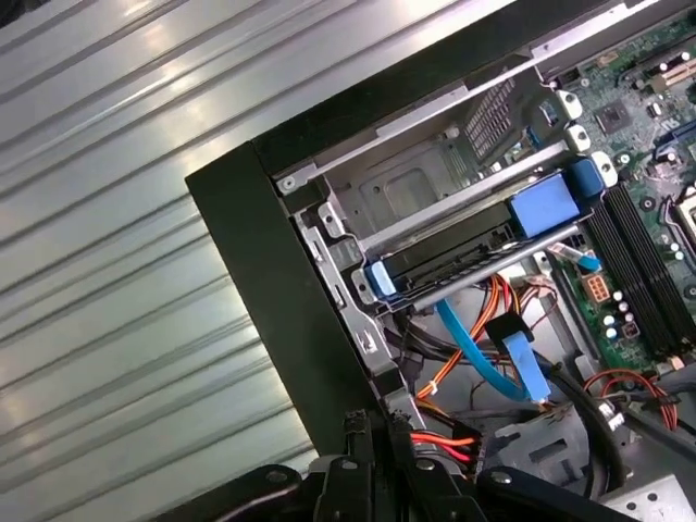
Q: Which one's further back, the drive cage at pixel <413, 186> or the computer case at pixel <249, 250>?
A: the drive cage
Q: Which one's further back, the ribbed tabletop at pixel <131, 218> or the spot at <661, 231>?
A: the ribbed tabletop at pixel <131, 218>
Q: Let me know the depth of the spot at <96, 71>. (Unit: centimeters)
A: 38.8 cm
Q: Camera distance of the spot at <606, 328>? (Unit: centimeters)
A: 33.7 cm
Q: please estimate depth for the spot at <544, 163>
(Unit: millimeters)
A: 208 mm
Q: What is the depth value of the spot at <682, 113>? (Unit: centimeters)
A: 33.4 cm
